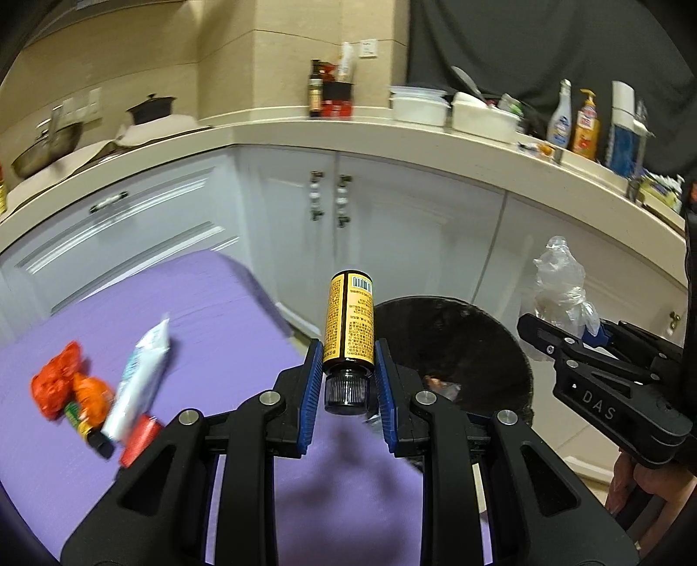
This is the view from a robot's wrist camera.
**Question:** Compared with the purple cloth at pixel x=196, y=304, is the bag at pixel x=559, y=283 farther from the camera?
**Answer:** No.

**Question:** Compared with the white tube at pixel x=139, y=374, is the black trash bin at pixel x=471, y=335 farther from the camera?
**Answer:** Yes.

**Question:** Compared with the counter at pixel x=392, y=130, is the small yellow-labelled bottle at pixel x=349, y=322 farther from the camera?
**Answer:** No.

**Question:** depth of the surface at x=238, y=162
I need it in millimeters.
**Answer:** 723

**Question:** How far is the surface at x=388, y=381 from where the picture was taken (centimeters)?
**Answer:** 8.9

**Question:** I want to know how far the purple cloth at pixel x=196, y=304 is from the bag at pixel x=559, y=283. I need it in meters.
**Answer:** 0.341

